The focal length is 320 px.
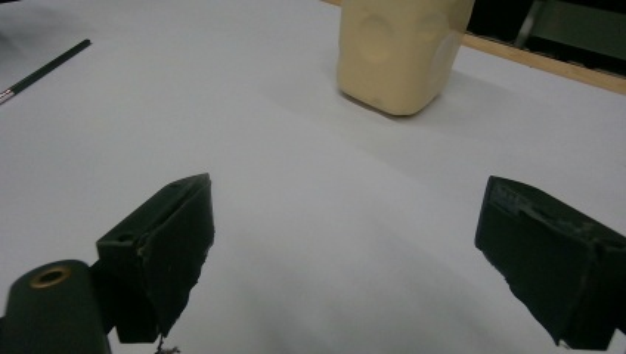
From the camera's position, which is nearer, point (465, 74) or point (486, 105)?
point (486, 105)

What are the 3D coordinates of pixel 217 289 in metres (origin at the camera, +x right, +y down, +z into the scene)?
(-0.048, 0.058, 0.163)

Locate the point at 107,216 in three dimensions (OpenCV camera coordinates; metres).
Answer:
(-0.125, 0.024, 0.194)

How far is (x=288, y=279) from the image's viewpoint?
0.551 ft

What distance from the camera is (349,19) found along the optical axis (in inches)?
9.53

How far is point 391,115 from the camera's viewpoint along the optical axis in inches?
10.88

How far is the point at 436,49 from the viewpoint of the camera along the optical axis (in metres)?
0.228

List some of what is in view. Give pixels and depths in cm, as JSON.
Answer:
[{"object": "stick", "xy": [43, 70], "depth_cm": 31.5}, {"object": "cup", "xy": [399, 52], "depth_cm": 22.9}]

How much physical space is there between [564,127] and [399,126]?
0.141m

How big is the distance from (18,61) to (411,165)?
0.404m

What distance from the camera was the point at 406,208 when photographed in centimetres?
20.3

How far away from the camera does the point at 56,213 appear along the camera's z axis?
0.195m

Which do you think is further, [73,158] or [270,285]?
[73,158]

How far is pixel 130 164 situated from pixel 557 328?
9.59 inches

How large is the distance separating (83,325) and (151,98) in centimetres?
27.8

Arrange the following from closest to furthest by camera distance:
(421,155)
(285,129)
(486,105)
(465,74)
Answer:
1. (421,155)
2. (285,129)
3. (486,105)
4. (465,74)

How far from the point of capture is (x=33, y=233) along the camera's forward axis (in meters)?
0.184

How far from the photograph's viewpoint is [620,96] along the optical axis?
1.016ft
